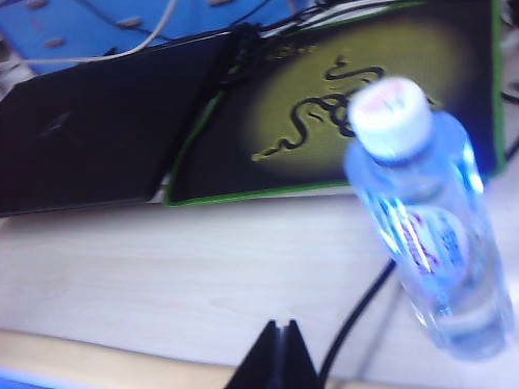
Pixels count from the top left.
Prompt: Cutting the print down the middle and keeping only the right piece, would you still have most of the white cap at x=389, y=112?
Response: Yes

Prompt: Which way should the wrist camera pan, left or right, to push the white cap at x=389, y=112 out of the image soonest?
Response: Left

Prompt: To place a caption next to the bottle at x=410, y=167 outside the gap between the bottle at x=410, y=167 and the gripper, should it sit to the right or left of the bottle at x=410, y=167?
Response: Right

